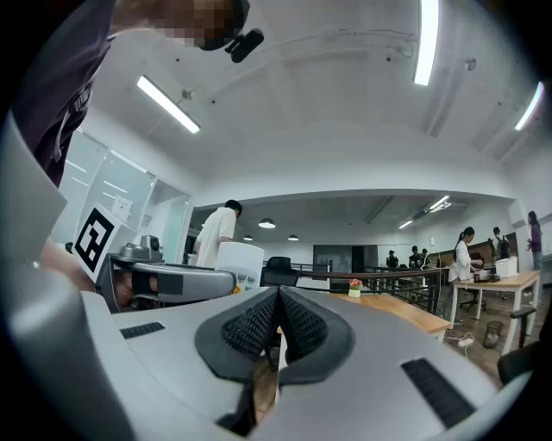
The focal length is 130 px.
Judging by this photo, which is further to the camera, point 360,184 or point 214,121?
point 214,121

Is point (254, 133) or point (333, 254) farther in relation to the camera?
point (333, 254)

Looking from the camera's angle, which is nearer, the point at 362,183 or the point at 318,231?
the point at 362,183

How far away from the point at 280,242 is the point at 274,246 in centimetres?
46.9

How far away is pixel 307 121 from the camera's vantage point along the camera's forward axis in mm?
2394

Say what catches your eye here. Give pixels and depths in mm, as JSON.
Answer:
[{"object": "remote", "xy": [241, 261], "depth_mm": 153}]

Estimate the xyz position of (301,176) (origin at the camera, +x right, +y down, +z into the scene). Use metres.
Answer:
(0.447, -0.826, 2.322)

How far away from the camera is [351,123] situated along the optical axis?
2219mm

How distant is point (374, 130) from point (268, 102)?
7.501 feet

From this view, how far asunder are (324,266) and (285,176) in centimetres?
661.2

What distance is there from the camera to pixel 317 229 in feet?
24.142

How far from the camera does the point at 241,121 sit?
8.146 feet

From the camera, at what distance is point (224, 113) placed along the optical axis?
2.258m

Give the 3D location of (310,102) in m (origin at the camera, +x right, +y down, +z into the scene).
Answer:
(0.643, -2.318, 2.005)

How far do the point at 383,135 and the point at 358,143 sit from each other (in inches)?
25.11

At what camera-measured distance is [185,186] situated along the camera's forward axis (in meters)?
3.031

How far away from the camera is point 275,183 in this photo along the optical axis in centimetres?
248.7

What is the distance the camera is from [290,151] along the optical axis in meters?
2.647
